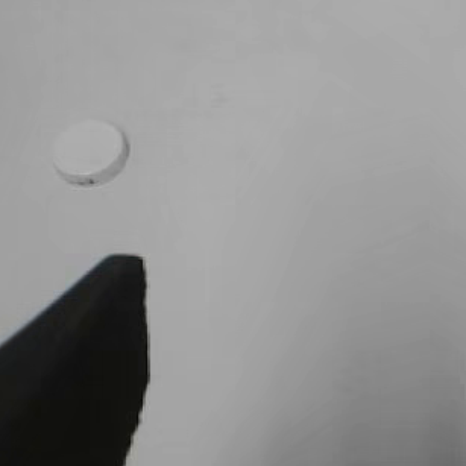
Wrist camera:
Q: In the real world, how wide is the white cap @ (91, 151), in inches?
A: 1.6in
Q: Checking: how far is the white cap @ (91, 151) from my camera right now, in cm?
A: 40.9cm
